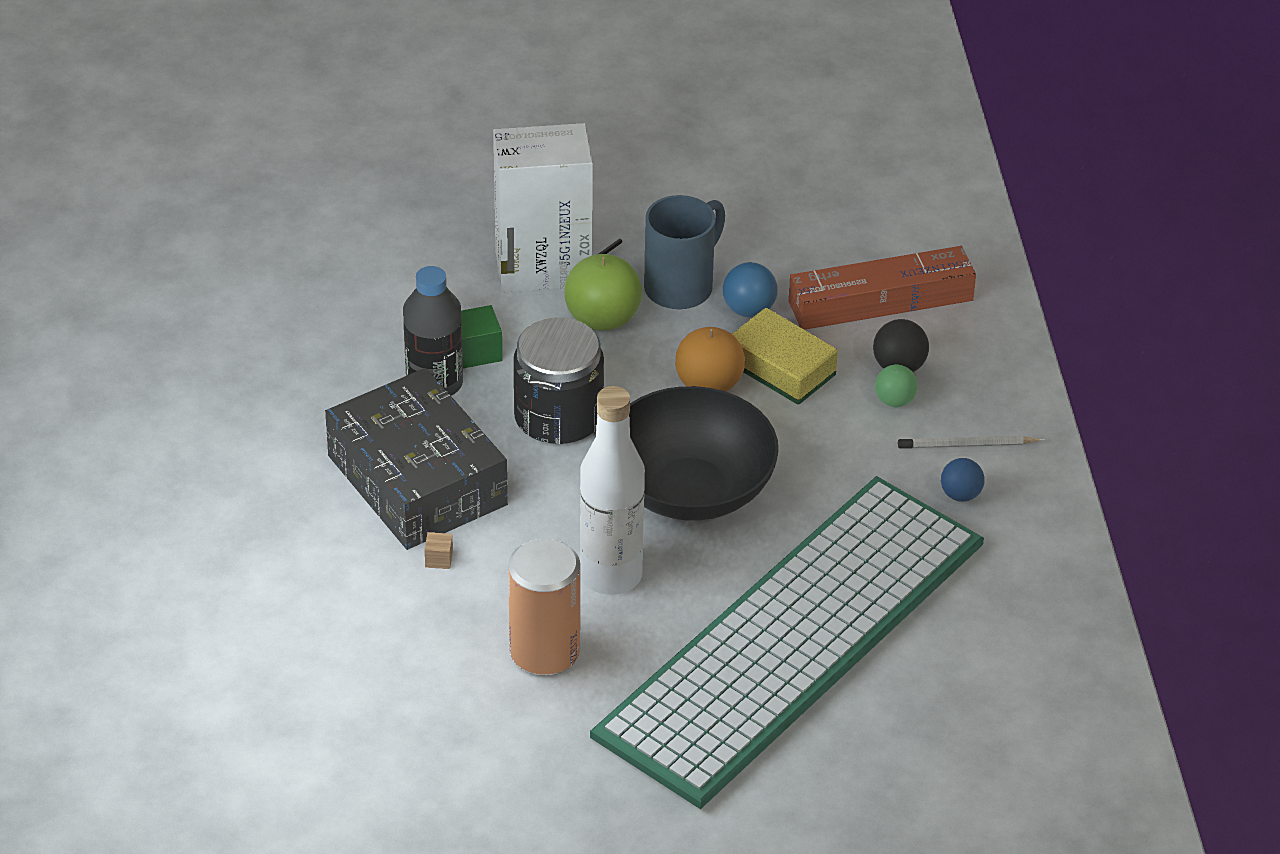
Question: What depth does the camera see the bottle seen at <612, 500> at? Tell me briefly.
Answer: 3.22 m.

Question: How far from the camera would you say the pencil seen at <966, 441> is? Tell me briefly.
Answer: Looks like 3.45 m.

Question: From where this photo was taken, how far away is pixel <663, 502>? Tell me briefly.
Answer: Its depth is about 3.32 m.

Question: In this image, is the keyboard seen at <785, 641> over 6.3 m away from the camera? True or false?
Answer: false

